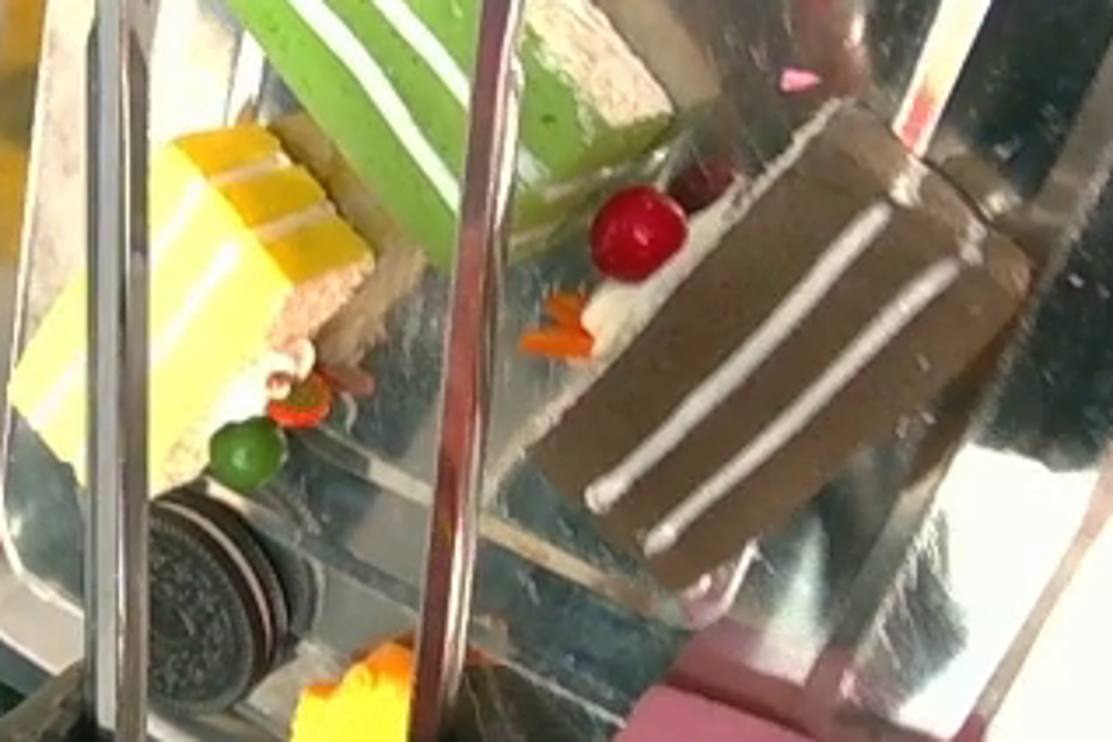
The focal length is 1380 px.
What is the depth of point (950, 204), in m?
0.175
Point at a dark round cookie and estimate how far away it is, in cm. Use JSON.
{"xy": [218, 586], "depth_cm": 26.2}
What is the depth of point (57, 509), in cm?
30.0
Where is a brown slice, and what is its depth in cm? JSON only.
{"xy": [848, 169], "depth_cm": 16.7}
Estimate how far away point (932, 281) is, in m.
0.167
